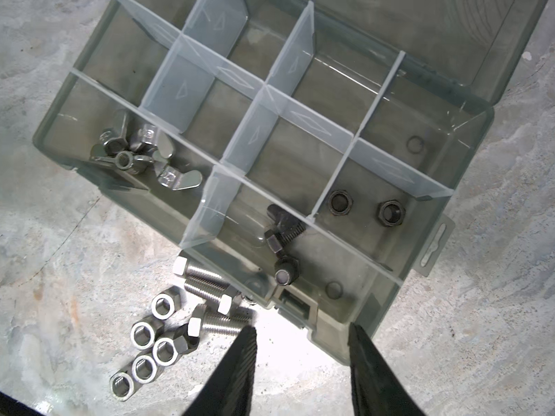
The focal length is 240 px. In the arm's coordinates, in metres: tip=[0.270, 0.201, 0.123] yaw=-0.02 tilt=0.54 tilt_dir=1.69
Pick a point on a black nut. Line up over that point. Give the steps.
Black nut: at (391, 211)
Spot straight below the gripper: (307, 274)
Error right in the image ≈ 0.073 m
Error up in the image ≈ 0.052 m
Image right, in the arm's axes = (cos(yaw), sin(yaw)) = (cos(-0.02), sin(-0.02)) = (1.000, -0.020)
Image up, in the arm's axes = (-sin(yaw), cos(yaw)) = (0.020, 1.000)
Move = error right × image right + error up × image up = 0.073 × (1.000, -0.020) + 0.052 × (0.020, 1.000) = (0.074, 0.051) m
New position = tip + move = (0.270, 0.201) + (0.074, 0.051) = (0.344, 0.252) m
Distance to move = √(0.074² + 0.051²) = 0.090 m
Lined up to begin with (within 0.02 m)? 0.090 ≥ 0.02, so no
